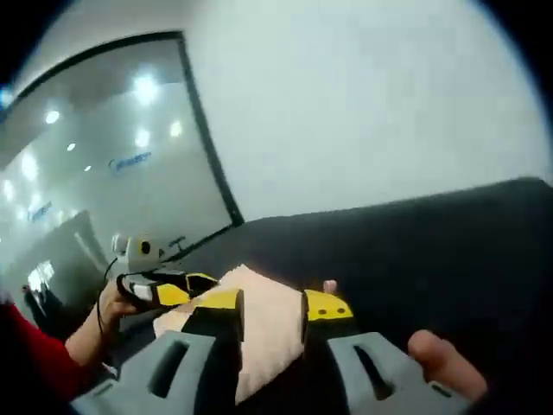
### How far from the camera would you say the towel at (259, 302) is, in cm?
Roughly 18.9 cm

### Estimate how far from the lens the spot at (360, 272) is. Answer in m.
Roughly 0.206 m

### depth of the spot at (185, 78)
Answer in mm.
Roughly 877 mm

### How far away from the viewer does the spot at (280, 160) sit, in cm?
Roughly 62.8 cm

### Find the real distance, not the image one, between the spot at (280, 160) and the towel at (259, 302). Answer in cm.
Roughly 51.9 cm

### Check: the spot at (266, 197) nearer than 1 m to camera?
Yes

